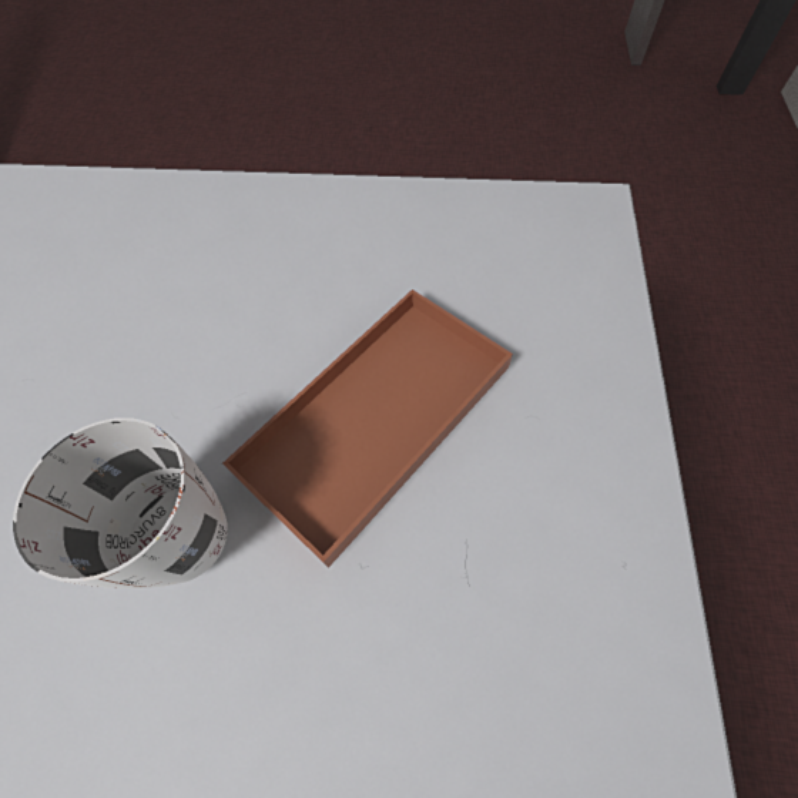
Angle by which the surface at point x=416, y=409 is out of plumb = 90 deg
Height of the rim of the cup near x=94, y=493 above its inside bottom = 70 millimeters
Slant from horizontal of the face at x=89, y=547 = 82 deg
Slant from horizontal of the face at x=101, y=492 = 83 deg
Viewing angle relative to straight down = 28 deg
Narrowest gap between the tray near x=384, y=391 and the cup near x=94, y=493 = 13 millimeters
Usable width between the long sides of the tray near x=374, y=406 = 76 millimeters
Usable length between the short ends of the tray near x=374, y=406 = 157 millimeters
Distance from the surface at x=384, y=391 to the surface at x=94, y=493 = 162 millimeters
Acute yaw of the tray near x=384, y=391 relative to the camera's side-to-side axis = 49 deg
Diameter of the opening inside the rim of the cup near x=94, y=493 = 66 millimeters
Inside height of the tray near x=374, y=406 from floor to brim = 14 millimeters
